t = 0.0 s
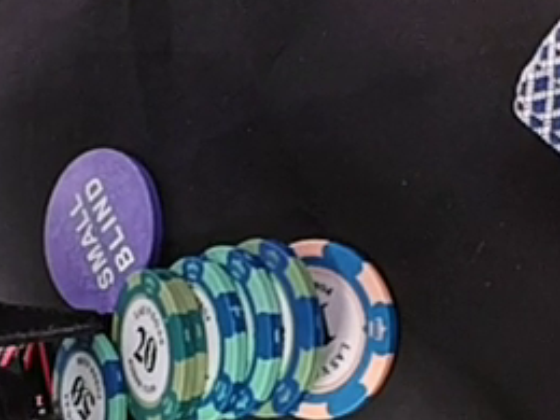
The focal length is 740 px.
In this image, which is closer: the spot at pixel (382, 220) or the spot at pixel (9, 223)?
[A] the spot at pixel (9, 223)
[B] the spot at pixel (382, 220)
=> B
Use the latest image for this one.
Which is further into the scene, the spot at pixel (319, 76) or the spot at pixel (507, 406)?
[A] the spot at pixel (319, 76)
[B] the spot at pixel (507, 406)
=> A
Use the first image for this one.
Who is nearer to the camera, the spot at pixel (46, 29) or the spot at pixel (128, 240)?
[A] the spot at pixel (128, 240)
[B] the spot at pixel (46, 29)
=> A
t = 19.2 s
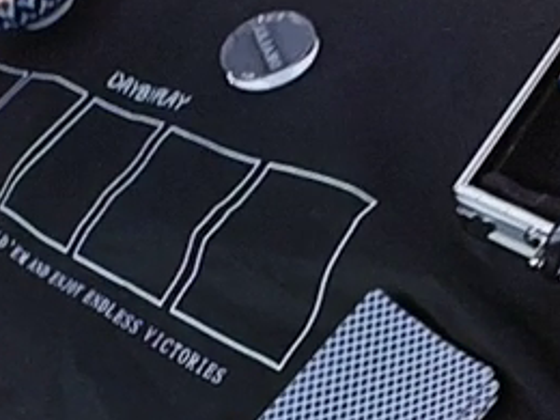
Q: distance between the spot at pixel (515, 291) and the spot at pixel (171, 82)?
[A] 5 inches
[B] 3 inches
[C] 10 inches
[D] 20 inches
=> C
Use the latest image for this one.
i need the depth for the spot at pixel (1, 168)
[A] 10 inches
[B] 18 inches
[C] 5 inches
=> B
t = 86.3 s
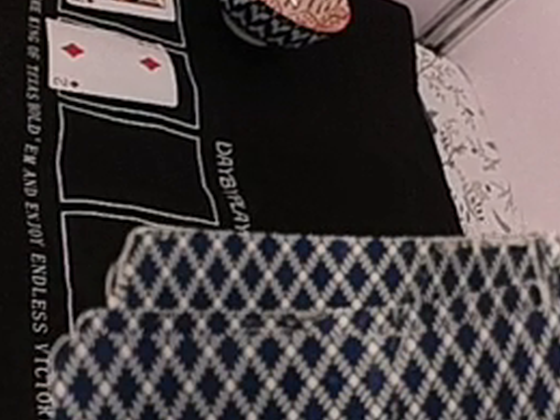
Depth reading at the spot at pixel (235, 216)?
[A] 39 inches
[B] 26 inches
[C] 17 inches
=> C
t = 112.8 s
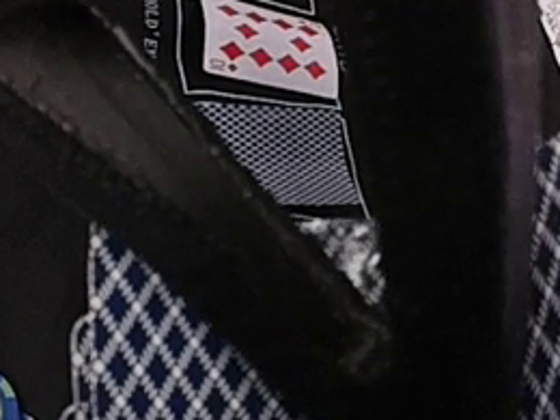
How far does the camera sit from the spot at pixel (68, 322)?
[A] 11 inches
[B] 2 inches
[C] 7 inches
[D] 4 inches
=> A
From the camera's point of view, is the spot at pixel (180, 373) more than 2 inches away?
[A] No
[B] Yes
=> B
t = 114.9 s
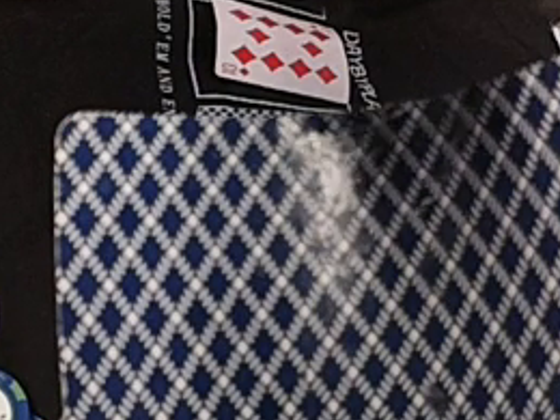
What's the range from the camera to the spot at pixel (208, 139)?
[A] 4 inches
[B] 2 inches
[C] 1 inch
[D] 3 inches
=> D
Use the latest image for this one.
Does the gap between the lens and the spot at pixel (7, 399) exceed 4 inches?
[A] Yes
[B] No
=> A
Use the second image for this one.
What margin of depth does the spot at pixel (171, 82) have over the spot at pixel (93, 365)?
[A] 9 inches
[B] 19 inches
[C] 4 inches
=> C
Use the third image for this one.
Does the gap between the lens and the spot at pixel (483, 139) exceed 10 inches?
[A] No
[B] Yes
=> B
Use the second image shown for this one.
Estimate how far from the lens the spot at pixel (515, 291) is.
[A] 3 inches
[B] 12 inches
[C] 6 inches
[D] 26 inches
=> B
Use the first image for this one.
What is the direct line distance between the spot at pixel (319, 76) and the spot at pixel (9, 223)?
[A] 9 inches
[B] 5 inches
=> B
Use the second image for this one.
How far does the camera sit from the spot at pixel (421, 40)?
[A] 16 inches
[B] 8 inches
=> A
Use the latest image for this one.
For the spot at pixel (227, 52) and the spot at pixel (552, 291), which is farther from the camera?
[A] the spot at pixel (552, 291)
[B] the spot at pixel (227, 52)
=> B
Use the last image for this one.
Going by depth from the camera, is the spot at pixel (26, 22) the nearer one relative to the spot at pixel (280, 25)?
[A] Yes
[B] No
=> A
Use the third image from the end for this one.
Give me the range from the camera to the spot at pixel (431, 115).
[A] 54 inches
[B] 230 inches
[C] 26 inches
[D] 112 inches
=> C
